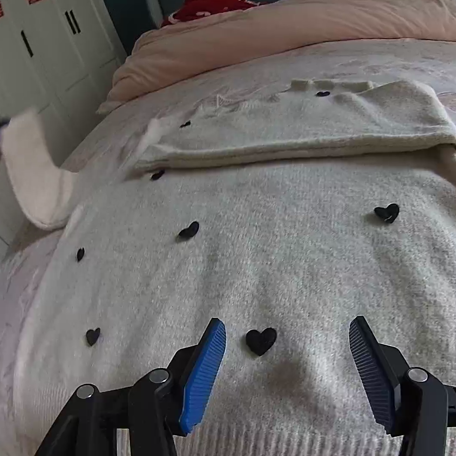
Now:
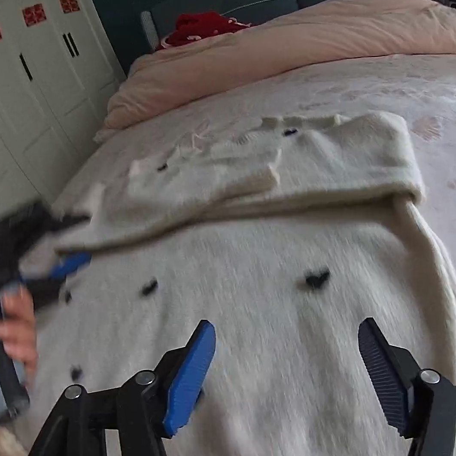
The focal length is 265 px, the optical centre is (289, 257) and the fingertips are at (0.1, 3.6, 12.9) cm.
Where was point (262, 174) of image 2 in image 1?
[307, 124]
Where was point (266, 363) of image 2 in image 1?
[347, 296]
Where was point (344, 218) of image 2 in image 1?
[395, 164]
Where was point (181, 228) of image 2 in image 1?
[221, 173]
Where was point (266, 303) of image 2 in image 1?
[336, 237]
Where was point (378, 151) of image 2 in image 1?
[417, 111]
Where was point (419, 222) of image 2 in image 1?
out of view
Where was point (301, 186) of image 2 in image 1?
[353, 134]
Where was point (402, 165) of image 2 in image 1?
[444, 123]
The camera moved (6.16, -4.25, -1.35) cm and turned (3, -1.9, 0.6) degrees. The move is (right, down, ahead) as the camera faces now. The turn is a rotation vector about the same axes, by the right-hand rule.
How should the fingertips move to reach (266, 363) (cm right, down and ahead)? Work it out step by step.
Same point in image 1: (347, 296)
Lens distortion: small
Corrected for the turn = (347, 296) rotated by (-3, 1.9, -0.6) degrees = (357, 310)
Parallax in x = 357 - 266 = 91 px
Pixels from centre = 357 - 289 = 68 px
Depth = (focal length × move right - pixels from centre × move ahead) / parallax = (265 × 6.16 - 68 × (-1.35)) / 91 = (1632.4 - (-91.8)) / 91 = 1724.2 / 91 = 18.9 cm
Right of the camera ≈ -1.8 cm
Down from the camera ≈ 8.0 cm
Offset = (right, down, depth) - fingertips = (-1.8, 8.0, 18.9) - (0.1, 3.6, 12.9) = (-1.9, 4.4, 6.0) cm
If I closed now, would that point be between the fingertips? no
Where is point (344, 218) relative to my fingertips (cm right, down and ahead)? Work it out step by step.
Same point in image 1: (395, 164)
Lens distortion: too large to triangulate
Depth ≈ 24.8 cm
Right of the camera ≈ 5.2 cm
Down from the camera ≈ -3.8 cm
Offset = (right, down, depth) - fingertips = (5.2, -3.8, 24.8) - (0.1, 3.6, 12.9) = (5.1, -7.4, 11.9) cm
If I closed now, would that point be between the fingertips? no
